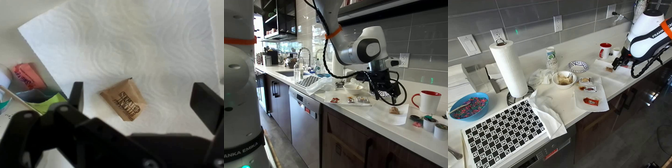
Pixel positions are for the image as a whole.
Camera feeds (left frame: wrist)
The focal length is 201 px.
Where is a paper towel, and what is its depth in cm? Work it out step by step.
Location: (127, 39)
Opposite edges: (36, 54), (215, 54)
Size in the image = 215 - 36 = 179 px
Real size ~ 18.9 cm
Distance from the camera = focal length * real size / size in the image = 201 * 18.9 / 179 = 21.2 cm
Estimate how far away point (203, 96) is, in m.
0.141
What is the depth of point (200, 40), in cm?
20.4
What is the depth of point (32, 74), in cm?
25.5
